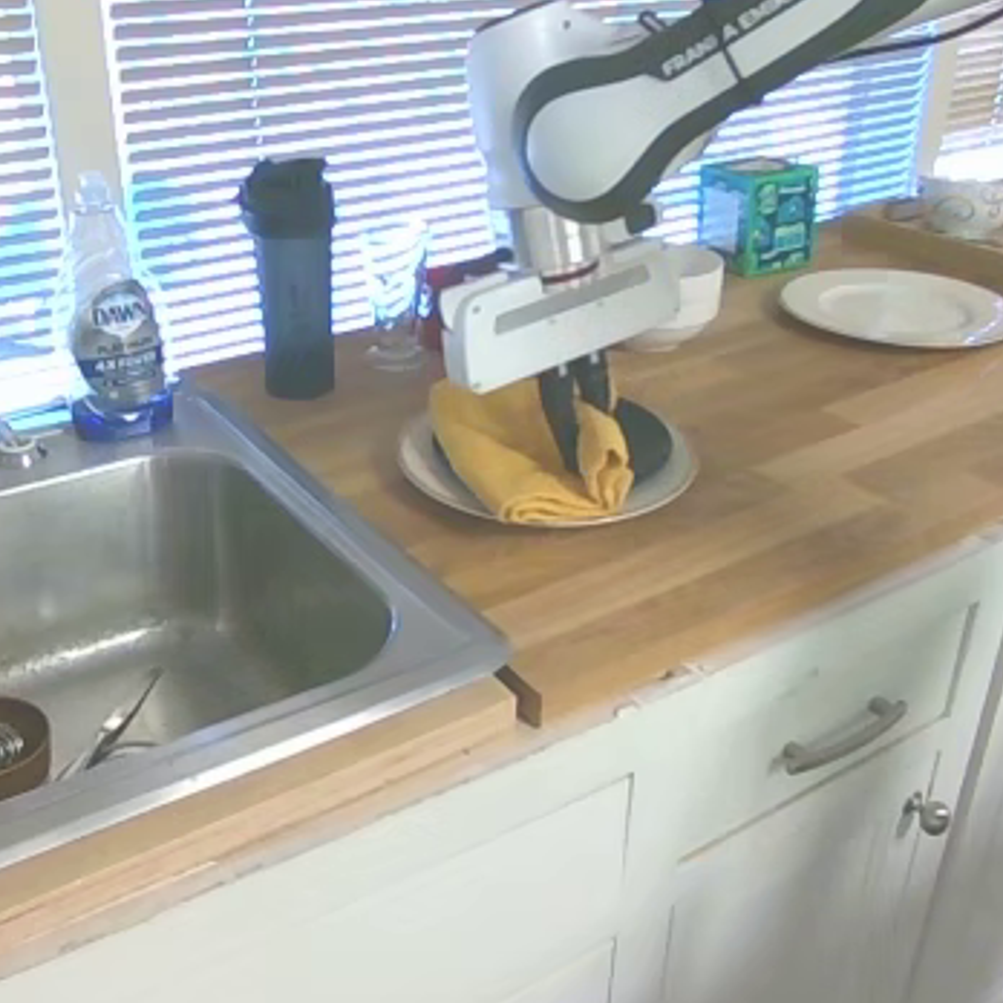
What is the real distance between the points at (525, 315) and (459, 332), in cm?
5.4
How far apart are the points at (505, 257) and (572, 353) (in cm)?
9.3
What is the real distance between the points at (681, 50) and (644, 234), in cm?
23.3
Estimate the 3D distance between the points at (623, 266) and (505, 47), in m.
0.196
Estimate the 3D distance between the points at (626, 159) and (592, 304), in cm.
20.5
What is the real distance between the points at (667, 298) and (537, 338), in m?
0.120
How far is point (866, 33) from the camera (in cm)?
60.0
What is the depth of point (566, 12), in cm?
76.8
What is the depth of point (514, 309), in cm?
83.9
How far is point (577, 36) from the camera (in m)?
0.764
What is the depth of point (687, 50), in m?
0.636
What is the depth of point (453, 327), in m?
0.837
